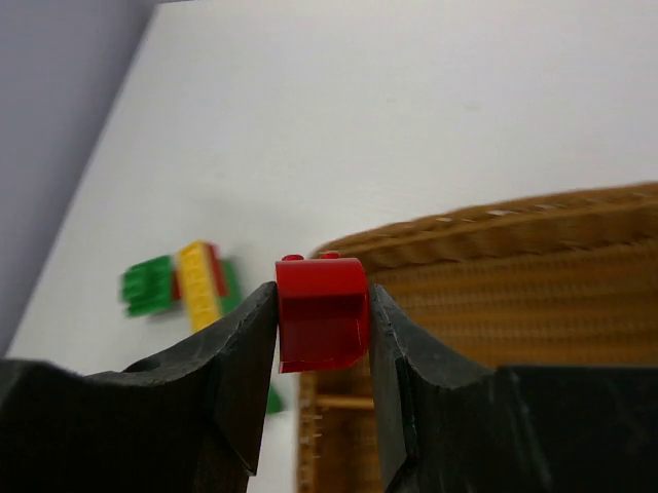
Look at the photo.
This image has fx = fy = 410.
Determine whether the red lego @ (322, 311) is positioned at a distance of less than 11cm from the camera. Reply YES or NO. NO.
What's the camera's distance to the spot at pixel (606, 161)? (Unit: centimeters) 30.4cm, roughly.
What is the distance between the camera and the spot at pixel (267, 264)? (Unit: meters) Maybe 0.428m.
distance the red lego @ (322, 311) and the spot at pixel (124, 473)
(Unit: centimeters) The distance is about 9.4cm.
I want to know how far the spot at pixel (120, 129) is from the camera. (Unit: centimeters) I'd estimate 63.1cm.
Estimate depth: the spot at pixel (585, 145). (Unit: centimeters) 31.3cm, roughly.
